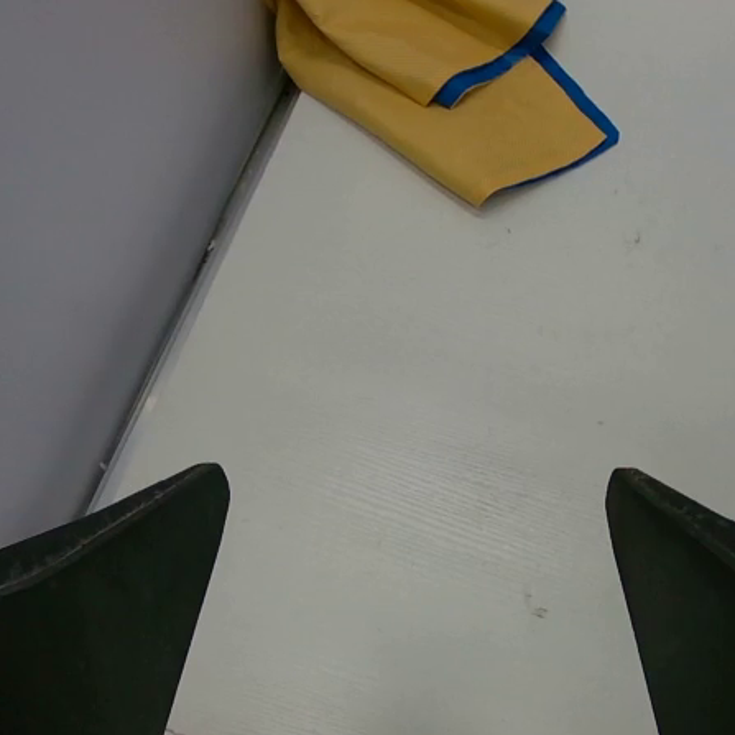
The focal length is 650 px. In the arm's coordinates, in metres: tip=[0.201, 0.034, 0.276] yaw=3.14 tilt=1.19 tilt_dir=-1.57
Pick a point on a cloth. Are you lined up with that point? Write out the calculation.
Cloth: at (456, 83)
Going straight down, the gripper lands at: (431, 561)
Gap right in the picture ≈ 0.016 m
Gap up in the picture ≈ 0.353 m
Picture right, in the arm's axes = (cos(yaw), sin(yaw)) = (cos(3.14), sin(3.14)) = (-1.000, 0.002)
Picture up, in the arm's axes = (-sin(yaw), cos(yaw)) = (-0.002, -1.000)
Move = gap right × picture right + gap up × picture up = 0.016 × (-1.000, 0.002) + 0.353 × (-0.002, -1.000) = (-0.017, -0.353) m
Target = tip + move = (0.201, 0.034) + (-0.017, -0.353) = (0.184, -0.319) m
Length of the move = √((-0.017)² + (-0.353)²) = 0.353 m
Lined up (within 0.02 m)? 0.353 ≥ 0.02, so no
